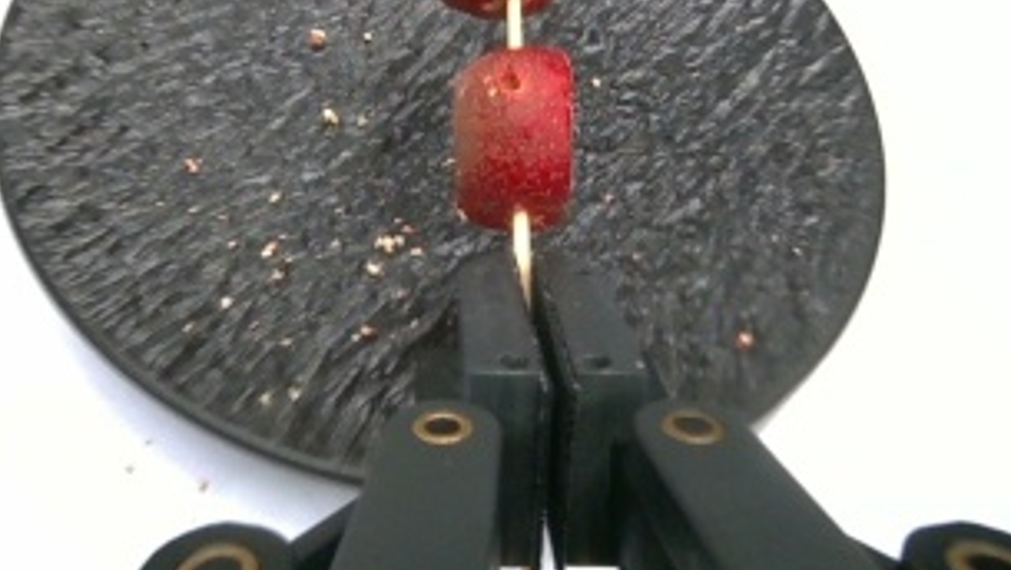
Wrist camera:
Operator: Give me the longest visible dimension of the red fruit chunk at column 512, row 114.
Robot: 0.023 meters
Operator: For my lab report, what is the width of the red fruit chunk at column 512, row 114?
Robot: 0.017 meters
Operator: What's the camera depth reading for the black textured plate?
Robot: 0.150 meters
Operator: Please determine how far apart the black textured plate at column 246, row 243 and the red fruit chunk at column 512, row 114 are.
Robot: 0.075 meters
